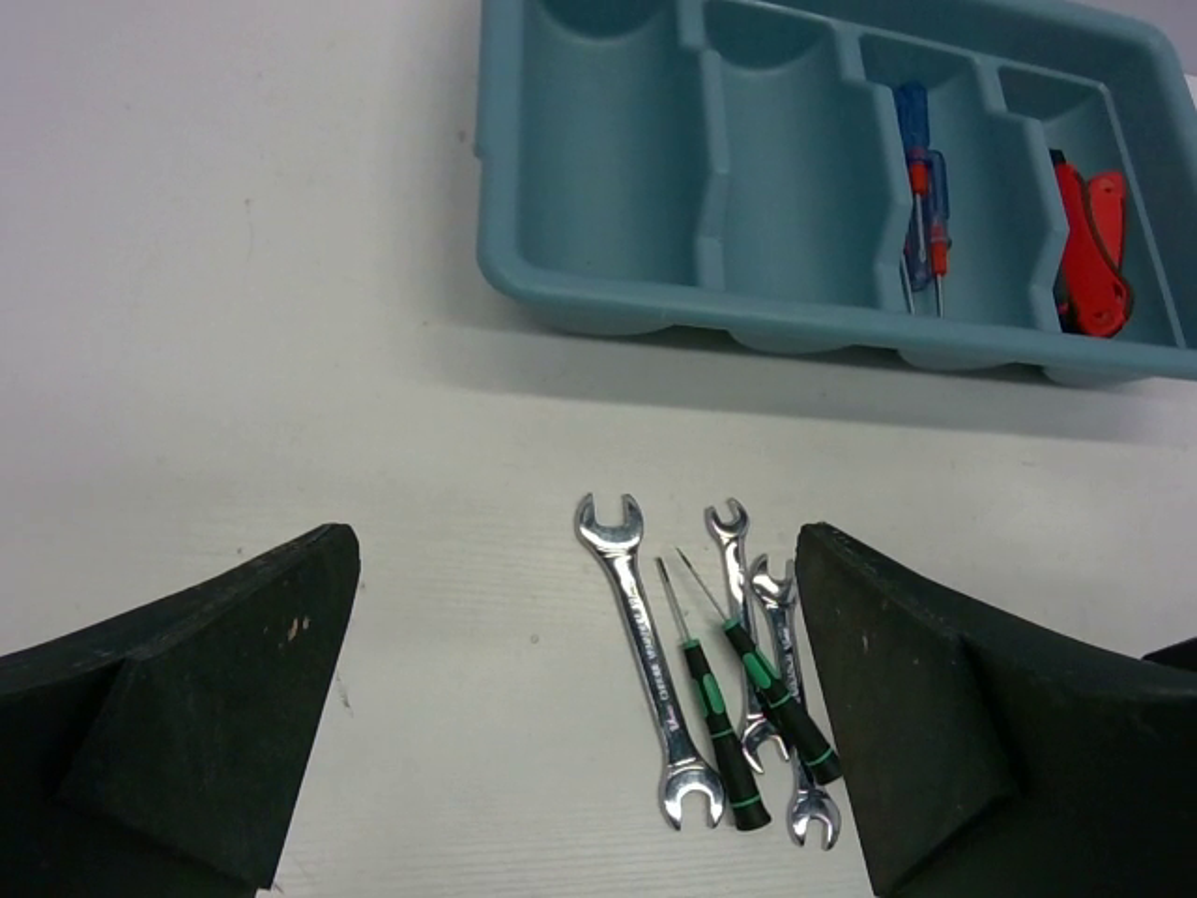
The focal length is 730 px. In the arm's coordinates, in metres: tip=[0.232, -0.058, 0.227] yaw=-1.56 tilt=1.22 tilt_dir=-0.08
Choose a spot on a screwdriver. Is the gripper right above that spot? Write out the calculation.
Screwdriver: at (750, 812)
Where the gripper would land: (482, 639)
Gap right in the image: about 0.137 m
Gap up in the image: about -0.083 m
Image right, in the arm's axes = (cos(yaw), sin(yaw)) = (cos(-1.56), sin(-1.56)) = (0.011, -1.000)
Image up, in the arm's axes = (-sin(yaw), cos(yaw)) = (1.000, 0.011)
Move = gap right * image right + gap up * image up = 0.137 * (0.011, -1.000) + (-0.083) * (1.000, 0.011) = (-0.081, -0.138) m
Goal = tip + move = (0.232, -0.058) + (-0.081, -0.138) = (0.151, -0.196) m
Length of the move = sqrt((-0.081)^2 + (-0.138)^2) = 0.160 m
Lined up (within 0.02 m)? 0.160 >= 0.02, so no
